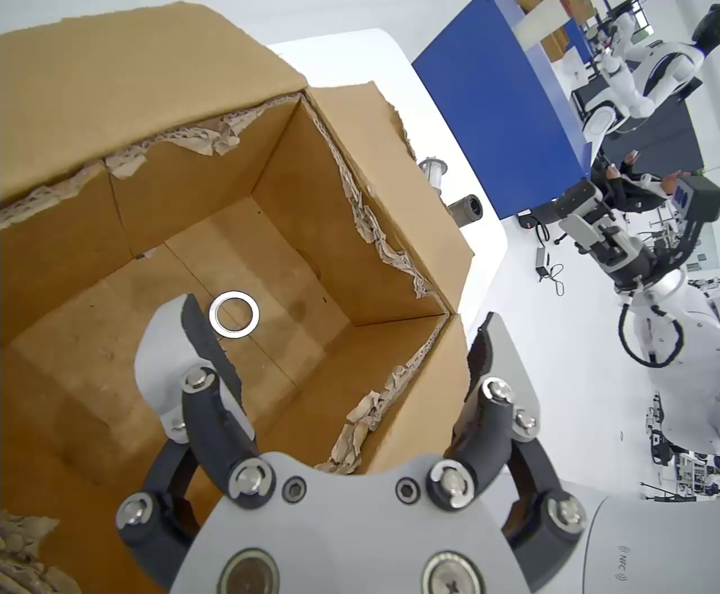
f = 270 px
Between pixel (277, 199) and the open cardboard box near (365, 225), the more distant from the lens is pixel (277, 199).
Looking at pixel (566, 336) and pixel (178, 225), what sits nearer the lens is pixel (178, 225).
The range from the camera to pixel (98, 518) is 15.9cm.
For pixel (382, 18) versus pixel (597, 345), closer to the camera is pixel (382, 18).
